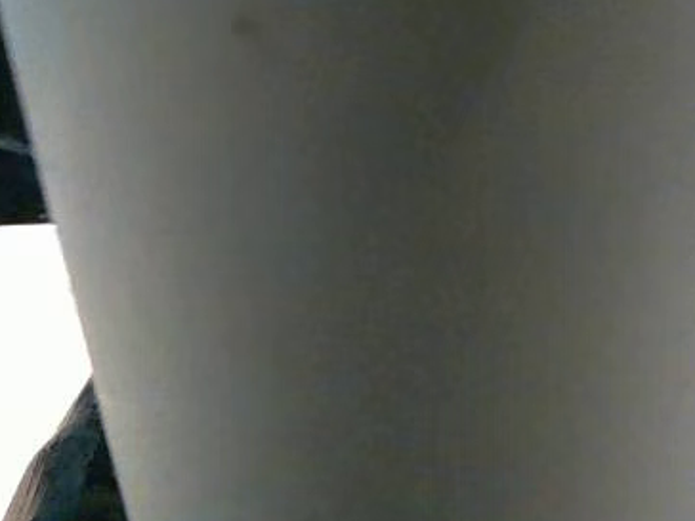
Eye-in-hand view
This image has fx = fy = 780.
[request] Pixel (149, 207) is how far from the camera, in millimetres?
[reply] 47 millimetres.
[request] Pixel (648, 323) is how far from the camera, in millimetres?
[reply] 51 millimetres.
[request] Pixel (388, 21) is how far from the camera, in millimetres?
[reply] 40 millimetres.
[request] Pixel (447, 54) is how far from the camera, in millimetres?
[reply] 41 millimetres.
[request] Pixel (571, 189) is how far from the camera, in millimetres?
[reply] 45 millimetres.
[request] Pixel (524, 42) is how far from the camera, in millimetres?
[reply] 41 millimetres.
